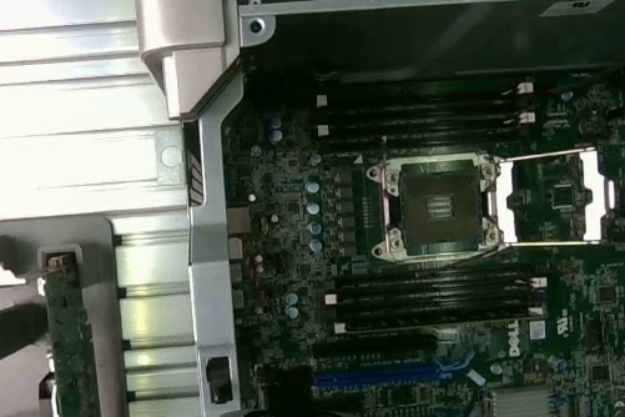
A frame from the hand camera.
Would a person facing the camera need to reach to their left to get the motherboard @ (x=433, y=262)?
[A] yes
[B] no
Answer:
[A]
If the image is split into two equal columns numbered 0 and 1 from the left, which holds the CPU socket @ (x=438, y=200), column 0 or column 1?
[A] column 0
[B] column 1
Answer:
[B]
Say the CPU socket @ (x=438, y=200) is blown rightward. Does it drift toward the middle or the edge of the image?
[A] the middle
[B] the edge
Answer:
[B]
